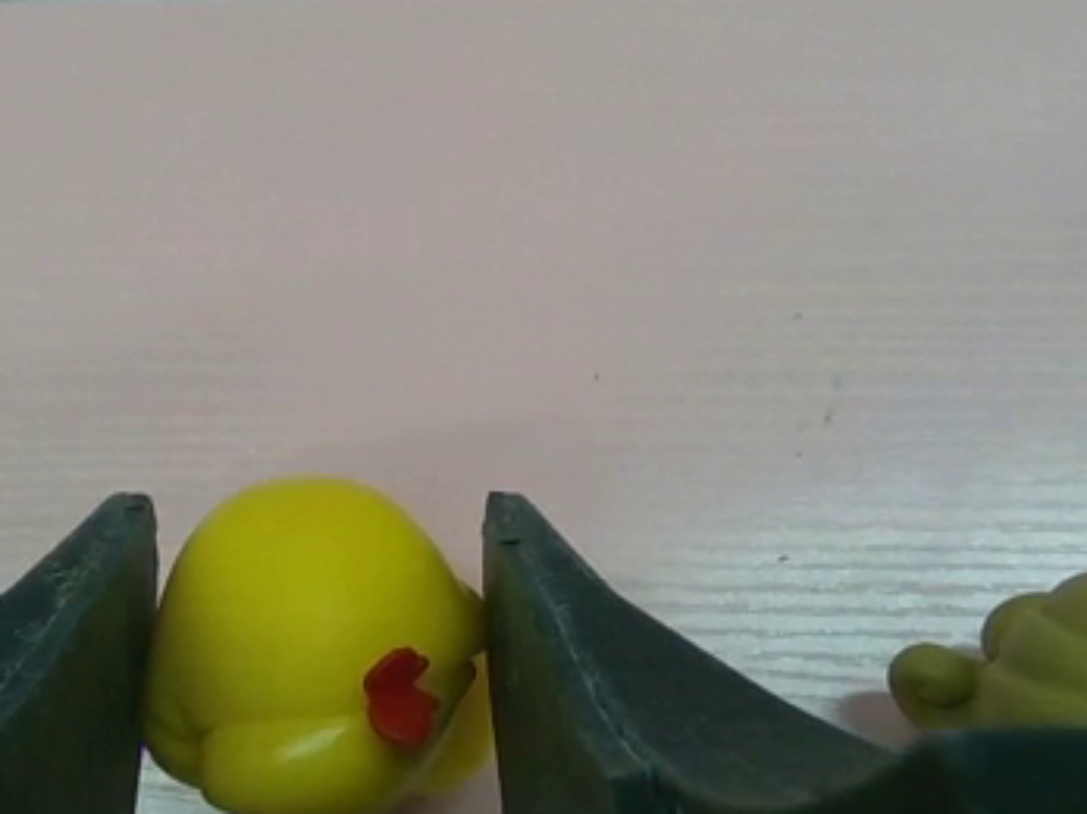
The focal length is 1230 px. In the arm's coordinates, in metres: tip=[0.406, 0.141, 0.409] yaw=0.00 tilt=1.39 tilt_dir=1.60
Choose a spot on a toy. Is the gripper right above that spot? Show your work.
Toy: pixel (286, 684)
Going straight down, the gripper lands at: (321, 522)
Error right in the image ≈ 0.001 m
Error up in the image ≈ -0.025 m
Image right, in the arm's axes = (cos(yaw), sin(yaw)) = (cos(0.00), sin(0.00)) = (1.000, 0.000)
Image up, in the arm's axes = (-sin(yaw), cos(yaw)) = (0.000, 1.000)
Move = error right × image right + error up × image up = 0.001 × (1.000, 0.000) + (-0.025) × (0.000, 1.000) = (0.001, -0.025) m
Target = tip + move = (0.406, 0.141) + (0.001, -0.025) = (0.407, 0.116) m
Distance to move = √(0.001² + (-0.025)²) = 0.025 m
Lined up (within 0.02 m)? 0.025 ≥ 0.02, so no
